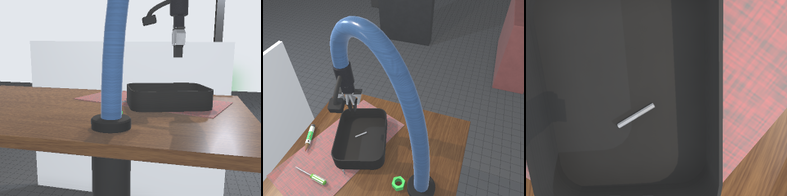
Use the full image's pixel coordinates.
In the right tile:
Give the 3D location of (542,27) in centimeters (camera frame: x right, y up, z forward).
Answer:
(-11.9, 7.4, 22.6)

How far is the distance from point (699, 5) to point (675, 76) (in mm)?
75

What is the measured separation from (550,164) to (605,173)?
0.063m

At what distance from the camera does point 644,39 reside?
9.02 inches

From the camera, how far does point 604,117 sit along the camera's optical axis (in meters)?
0.250

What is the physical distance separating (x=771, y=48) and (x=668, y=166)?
17.3cm

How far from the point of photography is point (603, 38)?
22.9 centimetres

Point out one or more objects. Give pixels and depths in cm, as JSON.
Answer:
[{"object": "bin", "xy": [609, 71], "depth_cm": 23.7}]

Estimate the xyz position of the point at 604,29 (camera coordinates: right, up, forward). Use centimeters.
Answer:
(-5.4, 7.0, 22.7)

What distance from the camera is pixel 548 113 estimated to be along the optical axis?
0.242 metres

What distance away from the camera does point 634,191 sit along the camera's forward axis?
260 mm

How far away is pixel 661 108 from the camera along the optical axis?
0.812ft

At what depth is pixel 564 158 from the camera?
0.263 m

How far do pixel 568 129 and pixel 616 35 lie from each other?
122 mm

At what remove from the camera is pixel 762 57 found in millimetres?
237
